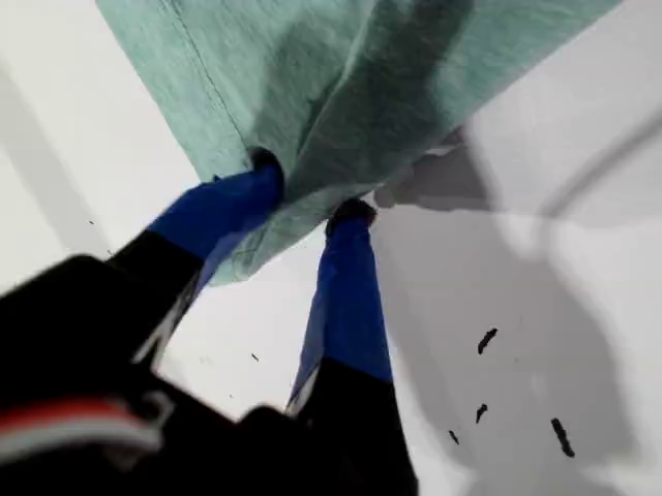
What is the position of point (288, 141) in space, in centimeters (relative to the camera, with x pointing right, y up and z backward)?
(-1.2, 3.2, -15.0)

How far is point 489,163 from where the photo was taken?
0.140 m

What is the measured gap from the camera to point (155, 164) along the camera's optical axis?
0.194 metres

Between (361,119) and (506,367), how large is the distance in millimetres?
101

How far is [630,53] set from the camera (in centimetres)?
11.3

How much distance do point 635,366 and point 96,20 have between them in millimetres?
204

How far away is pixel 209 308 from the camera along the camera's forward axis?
23.0 cm

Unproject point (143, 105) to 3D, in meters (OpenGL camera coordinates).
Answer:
(-0.065, 0.050, -0.180)

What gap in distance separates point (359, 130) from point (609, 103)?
6.0 centimetres

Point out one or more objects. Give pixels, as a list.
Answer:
- tshirt (362, 83)

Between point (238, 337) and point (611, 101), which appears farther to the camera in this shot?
point (238, 337)

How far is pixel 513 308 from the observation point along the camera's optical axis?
162 mm

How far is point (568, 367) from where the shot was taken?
6.51 inches

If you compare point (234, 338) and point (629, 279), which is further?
point (234, 338)

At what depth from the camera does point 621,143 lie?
0.406 ft

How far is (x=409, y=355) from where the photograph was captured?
192 mm

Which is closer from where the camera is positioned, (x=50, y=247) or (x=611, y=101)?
(x=611, y=101)

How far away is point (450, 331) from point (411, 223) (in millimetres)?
44
